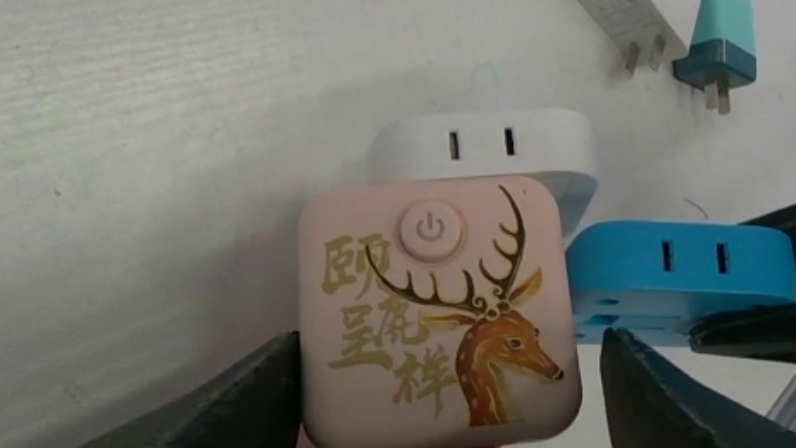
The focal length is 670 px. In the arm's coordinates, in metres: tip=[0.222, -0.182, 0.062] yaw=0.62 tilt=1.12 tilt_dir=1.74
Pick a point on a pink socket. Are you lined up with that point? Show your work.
Pink socket: pixel (440, 317)
Where the gripper would land if lowered straight down: (456, 338)
Gap right in the image ≈ -0.012 m
Gap up in the image ≈ 0.005 m
Image right, in the arm's axes = (cos(yaw), sin(yaw)) = (cos(0.62), sin(0.62)) = (0.814, 0.581)
Image up, in the arm's axes = (-sin(yaw), cos(yaw)) = (-0.581, 0.814)
Move = gap right × image right + gap up × image up = -0.012 × (0.814, 0.581) + 0.005 × (-0.581, 0.814) = (-0.013, -0.003) m
Goal = tip + move = (0.222, -0.182) + (-0.013, -0.003) = (0.209, -0.185) m
Distance to move = √((-0.013)² + (-0.003)²) = 0.013 m
Lined up (within 0.02 m)? 0.013 < 0.02, so yes
